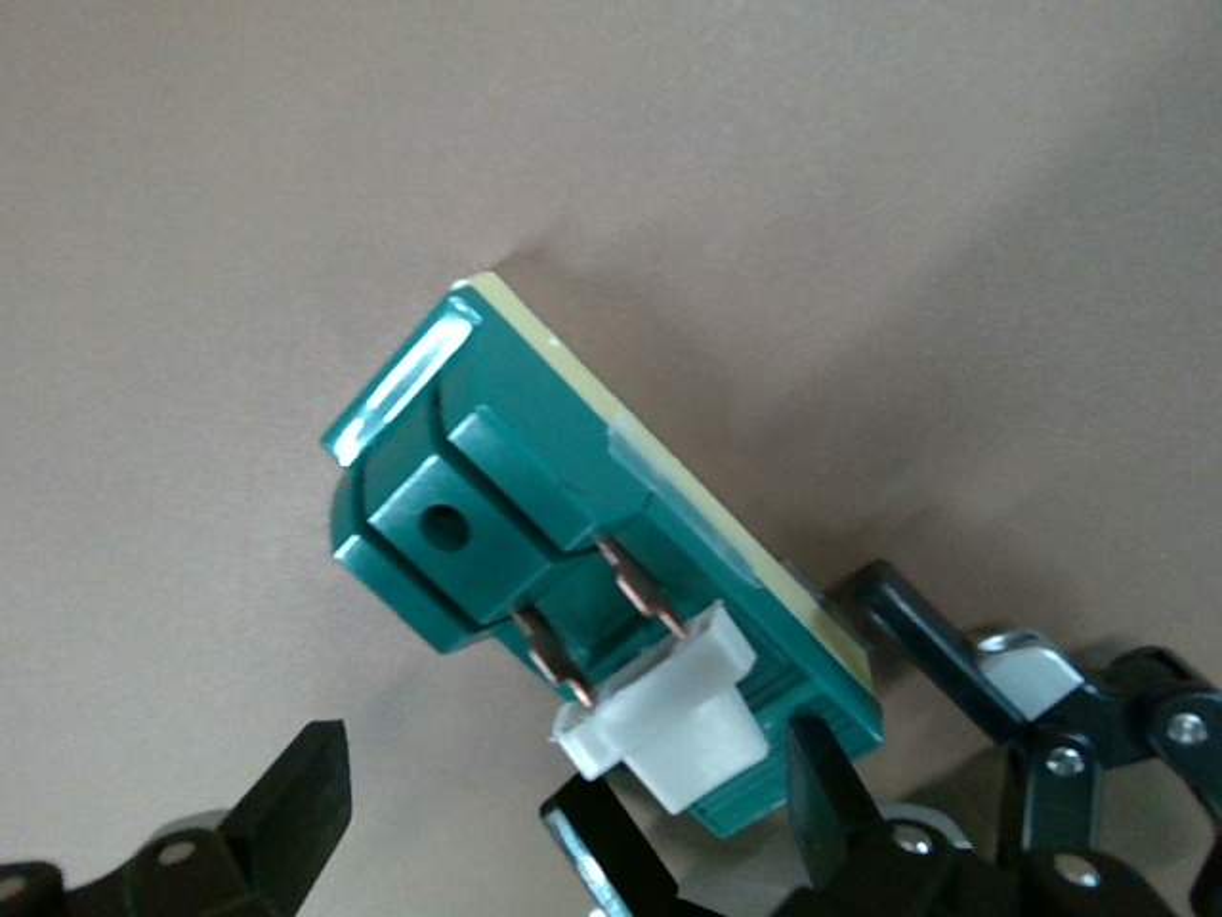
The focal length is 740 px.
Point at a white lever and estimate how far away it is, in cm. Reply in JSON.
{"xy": [667, 726], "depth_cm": 12.7}
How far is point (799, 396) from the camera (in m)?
0.150
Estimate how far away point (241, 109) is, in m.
0.148
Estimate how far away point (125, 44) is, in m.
0.148
